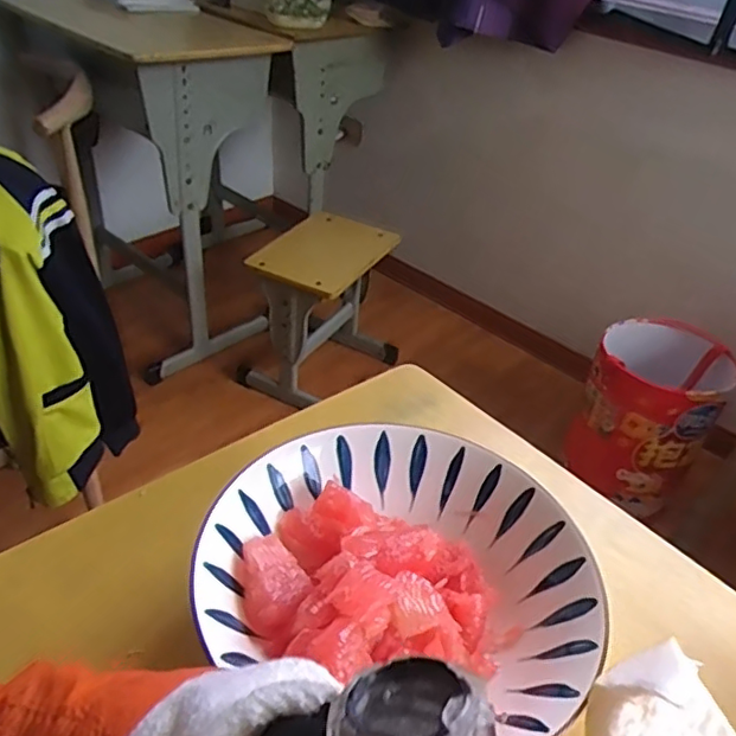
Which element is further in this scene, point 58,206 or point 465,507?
point 58,206

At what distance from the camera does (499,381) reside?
1.869 m

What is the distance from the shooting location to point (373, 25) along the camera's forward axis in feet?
5.016

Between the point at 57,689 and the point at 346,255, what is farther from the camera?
the point at 346,255

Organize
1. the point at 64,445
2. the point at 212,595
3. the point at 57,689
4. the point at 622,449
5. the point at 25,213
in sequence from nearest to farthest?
the point at 57,689
the point at 212,595
the point at 25,213
the point at 64,445
the point at 622,449

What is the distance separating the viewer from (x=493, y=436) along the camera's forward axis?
1.688 feet

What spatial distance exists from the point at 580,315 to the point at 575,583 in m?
1.601

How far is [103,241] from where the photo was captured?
6.362 feet

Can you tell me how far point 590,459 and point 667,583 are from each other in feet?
3.187

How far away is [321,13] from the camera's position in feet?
4.604

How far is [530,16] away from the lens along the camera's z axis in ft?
4.563

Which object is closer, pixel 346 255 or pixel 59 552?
pixel 59 552

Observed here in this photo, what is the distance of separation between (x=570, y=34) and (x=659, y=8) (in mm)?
212

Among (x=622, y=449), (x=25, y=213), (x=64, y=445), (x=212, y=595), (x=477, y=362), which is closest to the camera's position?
(x=212, y=595)

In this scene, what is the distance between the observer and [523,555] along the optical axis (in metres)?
0.384

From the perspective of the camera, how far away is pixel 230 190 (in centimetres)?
208.5

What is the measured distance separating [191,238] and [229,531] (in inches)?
48.06

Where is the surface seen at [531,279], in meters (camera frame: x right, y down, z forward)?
(0.461, -0.250, 1.870)

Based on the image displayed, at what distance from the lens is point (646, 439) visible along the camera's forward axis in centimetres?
127.0

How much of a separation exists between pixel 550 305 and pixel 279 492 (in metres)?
1.611

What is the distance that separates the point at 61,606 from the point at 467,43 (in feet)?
4.919

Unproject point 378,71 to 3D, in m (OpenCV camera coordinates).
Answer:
(0.027, -0.742, 1.665)

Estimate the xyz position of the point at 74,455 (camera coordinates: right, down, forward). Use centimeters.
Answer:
(-44.0, 13.2, 99.5)
